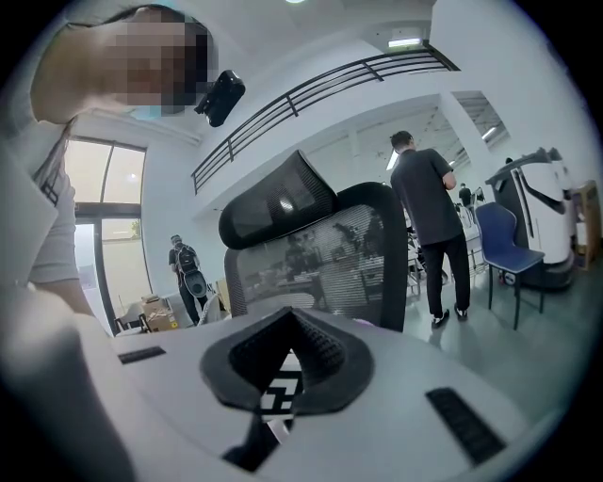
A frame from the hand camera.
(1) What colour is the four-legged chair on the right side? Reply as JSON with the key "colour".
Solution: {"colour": "blue"}
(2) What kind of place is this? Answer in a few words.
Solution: A large indoor workspace
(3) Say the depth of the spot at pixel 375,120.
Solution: The spot at pixel 375,120 sits about 1.57 m away.
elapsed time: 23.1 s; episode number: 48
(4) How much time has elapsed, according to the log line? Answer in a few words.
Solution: 23.1 s
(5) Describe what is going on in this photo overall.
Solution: A fisheye view shows a bright indoor space with white walls, a railing along an upper level and tall windows on the left. A mesh office seat is close to the camera, with a blue seat further back on the right. Several people are around, including one leaning in at the upper left with a blurred face and one standing with their back to the camera.
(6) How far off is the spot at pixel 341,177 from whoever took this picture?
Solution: Roughly 3.41 m.
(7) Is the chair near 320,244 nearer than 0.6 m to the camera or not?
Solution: yes
